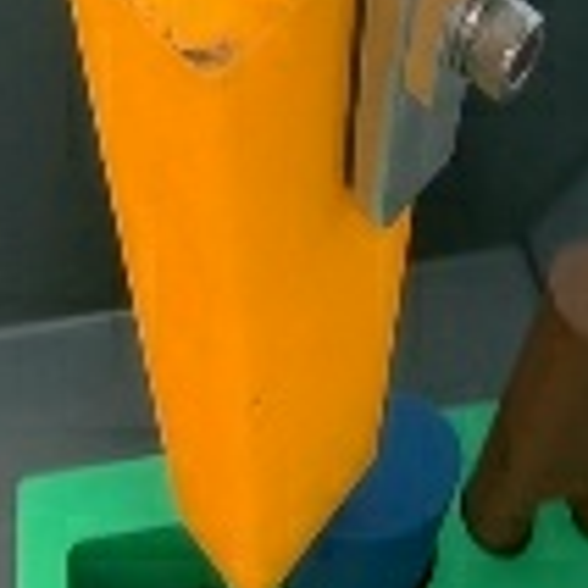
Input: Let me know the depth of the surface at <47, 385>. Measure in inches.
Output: Approx. 14.8 in.
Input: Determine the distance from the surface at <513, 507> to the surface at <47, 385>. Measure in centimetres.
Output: Approx. 20.1 cm.
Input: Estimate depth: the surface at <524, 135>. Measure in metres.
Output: Approx. 0.397 m.
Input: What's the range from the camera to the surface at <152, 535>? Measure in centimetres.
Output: Approx. 30.3 cm.
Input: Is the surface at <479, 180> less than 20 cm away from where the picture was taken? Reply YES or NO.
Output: NO.
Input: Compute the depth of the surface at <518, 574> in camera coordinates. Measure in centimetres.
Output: Approx. 30.2 cm.
